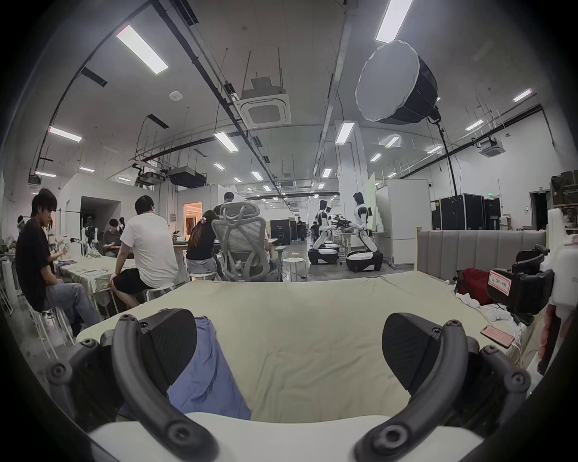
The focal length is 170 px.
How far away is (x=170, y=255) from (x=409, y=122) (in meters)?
2.38

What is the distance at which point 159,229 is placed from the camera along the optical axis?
1252 mm

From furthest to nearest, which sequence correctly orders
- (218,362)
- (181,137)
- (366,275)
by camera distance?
(181,137) → (366,275) → (218,362)

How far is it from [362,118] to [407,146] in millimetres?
2709

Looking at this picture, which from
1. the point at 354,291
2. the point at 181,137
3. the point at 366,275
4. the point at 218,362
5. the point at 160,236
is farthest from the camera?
the point at 181,137

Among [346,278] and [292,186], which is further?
[292,186]

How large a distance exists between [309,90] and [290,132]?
8.172ft

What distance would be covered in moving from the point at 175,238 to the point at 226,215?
1711mm

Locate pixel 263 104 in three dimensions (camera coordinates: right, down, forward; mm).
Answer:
(-484, -2399, 2639)

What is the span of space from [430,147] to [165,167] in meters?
12.25

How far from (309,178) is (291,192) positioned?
1190 millimetres

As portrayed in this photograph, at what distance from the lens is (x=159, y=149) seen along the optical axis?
221.28 inches

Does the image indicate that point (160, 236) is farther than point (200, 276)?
No

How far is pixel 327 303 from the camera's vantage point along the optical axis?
2.847ft

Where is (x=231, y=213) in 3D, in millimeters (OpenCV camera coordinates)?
(-491, -155, 1405)

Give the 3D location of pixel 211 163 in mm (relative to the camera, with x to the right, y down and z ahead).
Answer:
(-3775, -3301, 7343)

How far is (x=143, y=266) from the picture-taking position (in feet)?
3.51

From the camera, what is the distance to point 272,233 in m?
7.61

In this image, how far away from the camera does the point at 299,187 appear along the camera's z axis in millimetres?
8558

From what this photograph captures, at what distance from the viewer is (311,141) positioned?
270.57 inches

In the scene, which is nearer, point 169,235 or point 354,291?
point 354,291

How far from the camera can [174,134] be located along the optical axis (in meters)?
5.25

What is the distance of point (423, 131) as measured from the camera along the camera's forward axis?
5238 mm
